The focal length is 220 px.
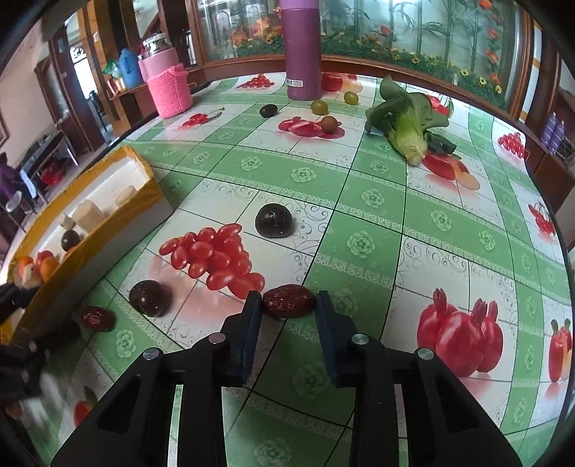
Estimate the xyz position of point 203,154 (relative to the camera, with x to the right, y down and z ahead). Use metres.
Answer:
(-0.099, -0.102, 0.239)

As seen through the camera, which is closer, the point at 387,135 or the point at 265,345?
the point at 265,345

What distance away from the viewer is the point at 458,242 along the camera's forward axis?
14.6 cm

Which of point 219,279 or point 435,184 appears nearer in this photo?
point 219,279

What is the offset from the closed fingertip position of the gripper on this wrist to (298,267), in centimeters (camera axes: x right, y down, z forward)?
(0.8, -1.8, 1.6)

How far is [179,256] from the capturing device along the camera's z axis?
6.17 inches

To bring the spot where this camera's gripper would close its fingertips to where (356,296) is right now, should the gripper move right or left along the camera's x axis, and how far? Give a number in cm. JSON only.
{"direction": "right", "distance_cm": 4.3}

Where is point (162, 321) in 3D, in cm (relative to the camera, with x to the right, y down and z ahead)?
(-8.5, 5.6, 12.7)

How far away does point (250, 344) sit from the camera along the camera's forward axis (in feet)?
0.271

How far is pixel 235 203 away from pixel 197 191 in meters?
0.048

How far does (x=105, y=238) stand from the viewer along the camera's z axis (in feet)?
0.450

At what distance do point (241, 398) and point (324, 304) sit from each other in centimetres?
7.3

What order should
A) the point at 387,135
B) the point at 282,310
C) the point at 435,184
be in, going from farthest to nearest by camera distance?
1. the point at 387,135
2. the point at 435,184
3. the point at 282,310

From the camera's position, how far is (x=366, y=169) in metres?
0.201

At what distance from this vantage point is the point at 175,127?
1.027ft

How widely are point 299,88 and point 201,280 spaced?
337mm

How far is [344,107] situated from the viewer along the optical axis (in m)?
0.301

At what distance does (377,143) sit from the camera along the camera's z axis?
0.763 feet

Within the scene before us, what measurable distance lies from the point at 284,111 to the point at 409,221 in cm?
25.2

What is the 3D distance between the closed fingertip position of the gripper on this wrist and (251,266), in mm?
36

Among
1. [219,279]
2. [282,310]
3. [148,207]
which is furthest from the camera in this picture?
[148,207]

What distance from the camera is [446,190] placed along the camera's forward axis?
18.3 centimetres

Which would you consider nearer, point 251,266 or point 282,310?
point 282,310

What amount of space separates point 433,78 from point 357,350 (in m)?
1.173

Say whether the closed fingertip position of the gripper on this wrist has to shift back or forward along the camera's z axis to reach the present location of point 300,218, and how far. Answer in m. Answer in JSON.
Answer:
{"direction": "forward", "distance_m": 0.040}

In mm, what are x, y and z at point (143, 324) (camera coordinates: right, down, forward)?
(-102, 61, 126)

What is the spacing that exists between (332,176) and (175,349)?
7.52 inches
